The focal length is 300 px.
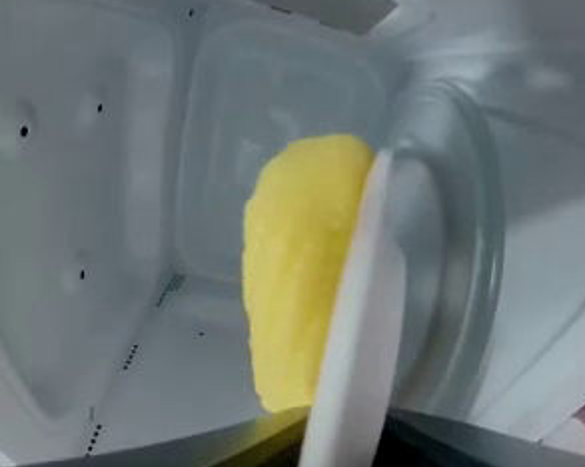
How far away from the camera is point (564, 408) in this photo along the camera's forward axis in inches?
2.39

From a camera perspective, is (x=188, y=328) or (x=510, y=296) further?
(x=188, y=328)

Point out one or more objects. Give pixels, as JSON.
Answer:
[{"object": "white plate", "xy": [362, 334]}, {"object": "glass turntable", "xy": [482, 258]}, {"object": "yellow corn", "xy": [294, 266]}]

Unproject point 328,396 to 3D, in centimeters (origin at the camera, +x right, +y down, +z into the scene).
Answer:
(0.8, 4.2, 7.1)

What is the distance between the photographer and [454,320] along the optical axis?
104 mm

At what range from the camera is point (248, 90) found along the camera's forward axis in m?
0.251

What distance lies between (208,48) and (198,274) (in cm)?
23.5

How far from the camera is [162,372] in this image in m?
0.251

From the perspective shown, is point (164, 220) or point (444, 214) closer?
point (444, 214)

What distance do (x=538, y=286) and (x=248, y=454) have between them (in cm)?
9.1

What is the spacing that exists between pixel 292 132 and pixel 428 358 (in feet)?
0.708

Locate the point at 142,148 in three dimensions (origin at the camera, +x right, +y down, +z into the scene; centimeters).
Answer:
(-12.8, -7.1, 24.6)

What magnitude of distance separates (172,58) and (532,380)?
11.96 inches

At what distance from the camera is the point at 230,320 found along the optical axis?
317 mm

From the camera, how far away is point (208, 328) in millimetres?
304

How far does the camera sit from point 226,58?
0.237m

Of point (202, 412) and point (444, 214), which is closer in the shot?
point (444, 214)

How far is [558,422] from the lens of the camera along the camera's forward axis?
63 millimetres
